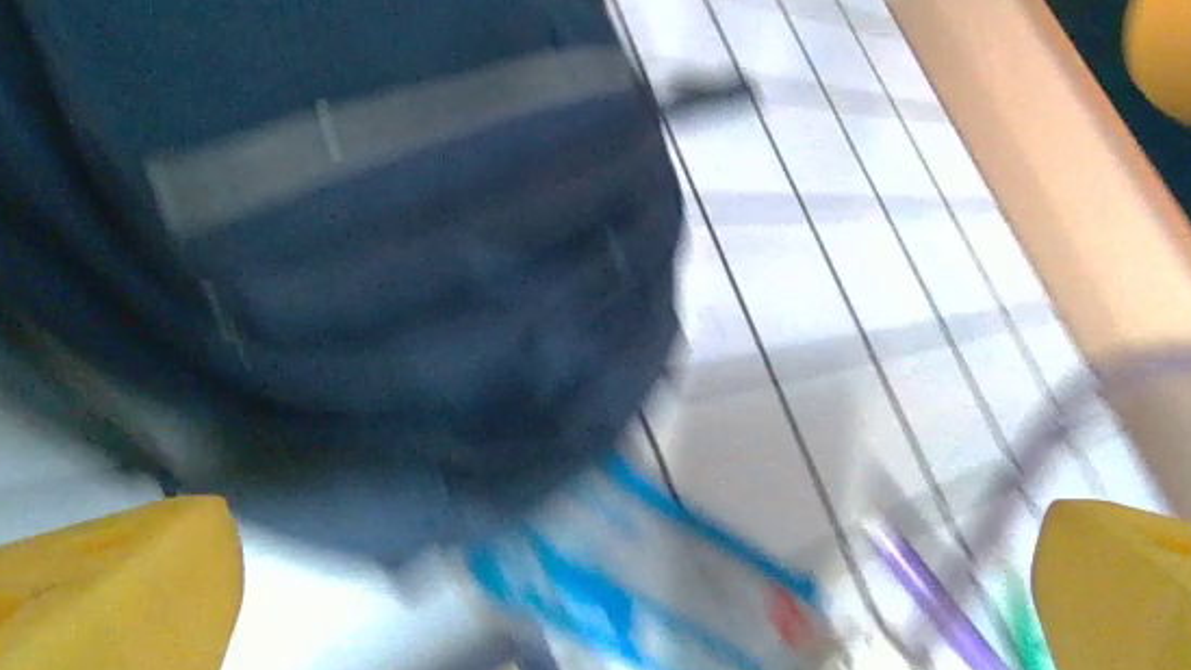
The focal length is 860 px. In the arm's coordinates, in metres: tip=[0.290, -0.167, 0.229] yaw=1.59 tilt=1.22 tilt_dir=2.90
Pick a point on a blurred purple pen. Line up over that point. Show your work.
Blurred purple pen: at (929, 595)
Spot straight below the gripper: below the image
Error right in the image ≈ 0.344 m
Error up in the image ≈ 0.097 m
Image right, in the arm's axes = (cos(yaw), sin(yaw)) = (cos(1.59), sin(1.59)) = (-0.019, 1.000)
Image up, in the arm's axes = (-sin(yaw), cos(yaw)) = (-1.000, -0.019)
Move = error right * image right + error up * image up = 0.344 * (-0.019, 1.000) + 0.097 * (-1.000, -0.019) = (-0.104, 0.342) m
New position = tip + move = (0.290, -0.167) + (-0.104, 0.342) = (0.186, 0.175) m
Distance to move = sqrt((-0.104)^2 + 0.342^2) = 0.357 m
Lined up before the move (within 0.02 m)? 0.357 >= 0.02, so no
